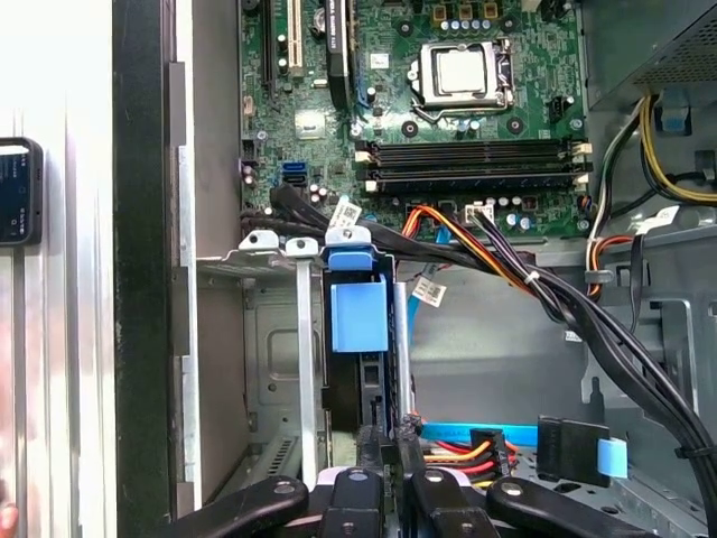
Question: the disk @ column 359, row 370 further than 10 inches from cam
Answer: no

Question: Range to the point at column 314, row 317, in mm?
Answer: 177 millimetres

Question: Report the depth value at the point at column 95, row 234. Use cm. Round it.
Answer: 33 centimetres

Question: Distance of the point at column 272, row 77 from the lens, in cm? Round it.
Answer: 32 centimetres

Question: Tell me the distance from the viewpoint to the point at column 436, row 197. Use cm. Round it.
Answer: 31 centimetres

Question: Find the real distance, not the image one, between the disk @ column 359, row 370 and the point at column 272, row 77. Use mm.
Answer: 238 millimetres

